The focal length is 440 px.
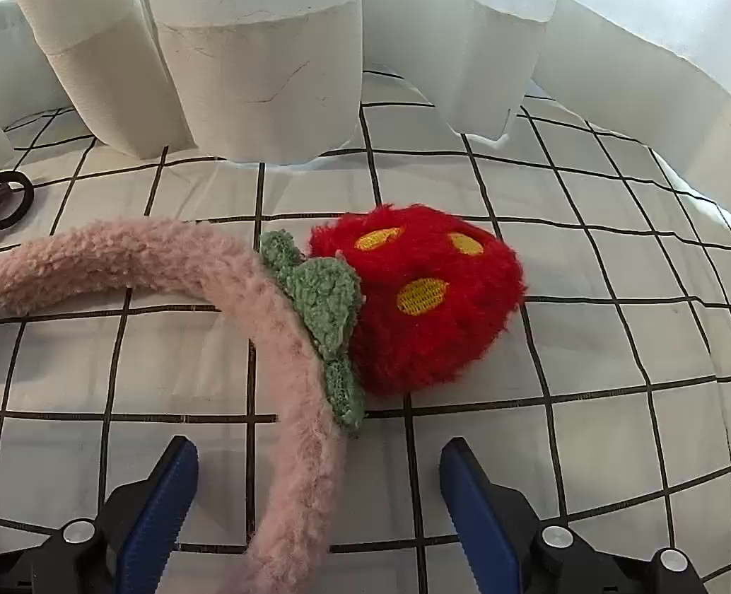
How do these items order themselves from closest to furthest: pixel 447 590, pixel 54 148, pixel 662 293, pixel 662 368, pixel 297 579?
pixel 297 579 < pixel 447 590 < pixel 662 368 < pixel 662 293 < pixel 54 148

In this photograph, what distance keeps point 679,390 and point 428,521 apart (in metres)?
0.12

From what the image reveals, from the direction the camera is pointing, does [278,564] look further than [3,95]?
No

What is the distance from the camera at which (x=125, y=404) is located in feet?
0.39

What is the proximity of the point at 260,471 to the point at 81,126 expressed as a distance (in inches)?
8.59

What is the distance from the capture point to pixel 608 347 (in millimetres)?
146

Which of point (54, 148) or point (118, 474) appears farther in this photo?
point (54, 148)

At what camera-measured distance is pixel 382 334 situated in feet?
0.35

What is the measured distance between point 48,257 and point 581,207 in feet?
0.73

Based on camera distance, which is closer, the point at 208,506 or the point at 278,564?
the point at 278,564

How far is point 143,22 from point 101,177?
78 millimetres

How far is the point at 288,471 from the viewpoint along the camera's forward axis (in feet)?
0.29

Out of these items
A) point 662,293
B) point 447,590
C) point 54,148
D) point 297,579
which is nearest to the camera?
point 297,579

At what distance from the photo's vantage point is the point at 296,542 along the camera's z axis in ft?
0.26

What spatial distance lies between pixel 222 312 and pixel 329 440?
6.9cm

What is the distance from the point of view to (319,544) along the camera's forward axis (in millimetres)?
81

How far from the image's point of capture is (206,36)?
122 mm

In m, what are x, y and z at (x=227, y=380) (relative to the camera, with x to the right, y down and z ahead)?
(-0.043, 0.025, 0.128)

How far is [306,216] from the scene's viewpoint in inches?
6.53

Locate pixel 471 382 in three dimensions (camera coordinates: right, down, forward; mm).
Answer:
(34, 26, 134)

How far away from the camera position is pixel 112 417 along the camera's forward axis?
116mm

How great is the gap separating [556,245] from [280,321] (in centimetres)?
12.4

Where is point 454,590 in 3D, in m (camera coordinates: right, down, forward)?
(0.027, 0.080, 0.099)
